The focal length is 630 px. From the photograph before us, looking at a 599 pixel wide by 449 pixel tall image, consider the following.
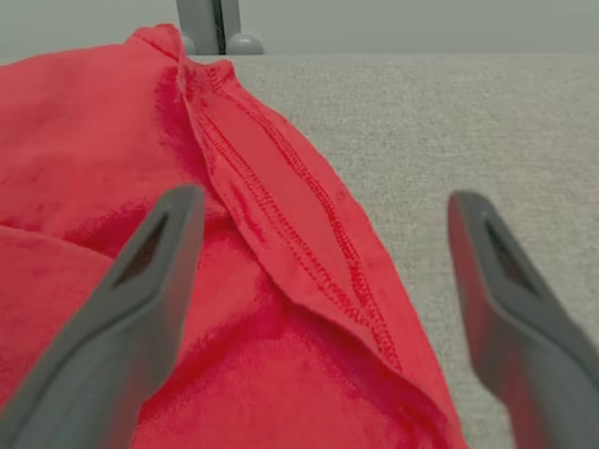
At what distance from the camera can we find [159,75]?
290 millimetres

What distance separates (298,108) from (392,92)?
0.175 ft

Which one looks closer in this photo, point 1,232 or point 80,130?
point 1,232

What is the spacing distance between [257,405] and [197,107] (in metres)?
0.138

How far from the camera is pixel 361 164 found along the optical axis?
0.263 meters

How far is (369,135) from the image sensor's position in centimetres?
28.2

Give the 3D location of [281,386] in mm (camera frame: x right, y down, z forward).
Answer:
(-5, 45, 179)

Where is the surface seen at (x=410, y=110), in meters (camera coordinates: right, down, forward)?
(0.054, -0.057, 0.302)

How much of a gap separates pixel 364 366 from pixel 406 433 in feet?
0.070

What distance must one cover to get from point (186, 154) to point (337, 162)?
0.213ft

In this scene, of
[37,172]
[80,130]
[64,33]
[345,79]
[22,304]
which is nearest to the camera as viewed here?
[22,304]

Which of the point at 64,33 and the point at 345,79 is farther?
the point at 64,33

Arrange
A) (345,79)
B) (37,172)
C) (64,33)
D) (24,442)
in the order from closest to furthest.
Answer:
(24,442) < (37,172) < (345,79) < (64,33)

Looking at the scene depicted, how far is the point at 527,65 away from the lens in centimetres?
35.0

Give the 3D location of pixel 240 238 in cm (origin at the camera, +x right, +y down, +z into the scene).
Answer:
(-2.0, 0.4, 21.2)

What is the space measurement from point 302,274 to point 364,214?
4.6cm

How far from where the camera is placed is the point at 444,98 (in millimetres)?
311

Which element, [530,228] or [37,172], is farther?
[530,228]

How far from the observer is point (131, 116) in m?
0.249

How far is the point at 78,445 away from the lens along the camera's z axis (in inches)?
2.61

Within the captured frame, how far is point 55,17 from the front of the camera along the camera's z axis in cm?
63.3

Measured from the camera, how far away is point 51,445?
0.065 meters

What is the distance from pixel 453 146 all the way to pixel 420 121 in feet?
0.088
